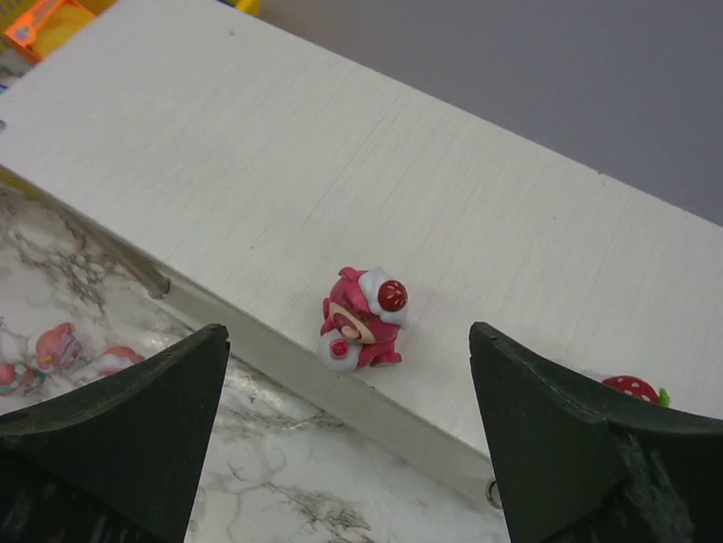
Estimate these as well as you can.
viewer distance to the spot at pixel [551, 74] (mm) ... 491
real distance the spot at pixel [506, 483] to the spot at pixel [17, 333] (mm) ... 698
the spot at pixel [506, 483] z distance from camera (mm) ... 110
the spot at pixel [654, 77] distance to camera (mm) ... 444
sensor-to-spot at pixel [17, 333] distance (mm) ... 591
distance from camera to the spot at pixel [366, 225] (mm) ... 272
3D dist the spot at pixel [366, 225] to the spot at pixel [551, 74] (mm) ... 358
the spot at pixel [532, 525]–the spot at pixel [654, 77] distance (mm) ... 503
